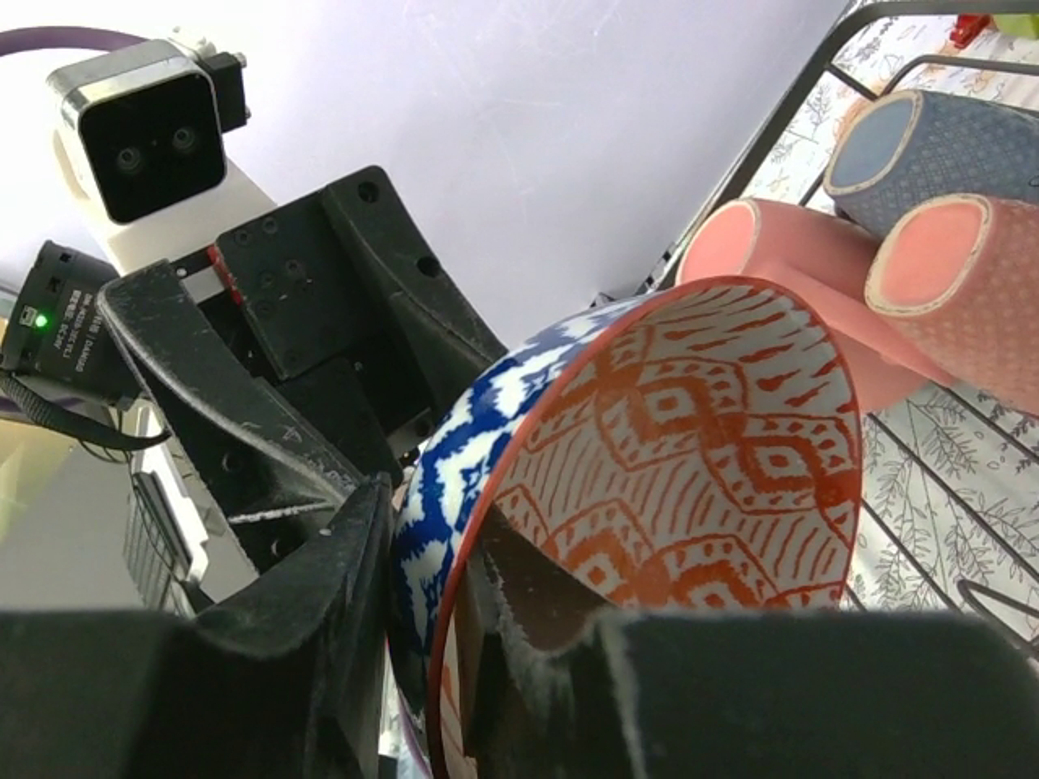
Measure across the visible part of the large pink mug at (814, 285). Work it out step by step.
Physical size ≈ 12.3 cm
Edges: (713, 214), (952, 383)
Size in the image = √((952 − 713)² + (383 − 214)²) = 293 px
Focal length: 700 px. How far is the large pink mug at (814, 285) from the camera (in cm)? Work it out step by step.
Distance = focal length × physical size ÷ size in the image = 700 × 12.3 ÷ 293 = 29.4 cm
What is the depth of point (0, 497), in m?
3.028
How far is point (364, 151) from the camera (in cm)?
70.7
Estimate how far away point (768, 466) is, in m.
0.167
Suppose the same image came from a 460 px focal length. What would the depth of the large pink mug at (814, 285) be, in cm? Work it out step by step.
Distance = focal length × physical size ÷ size in the image = 460 × 12.3 ÷ 293 = 19.3 cm
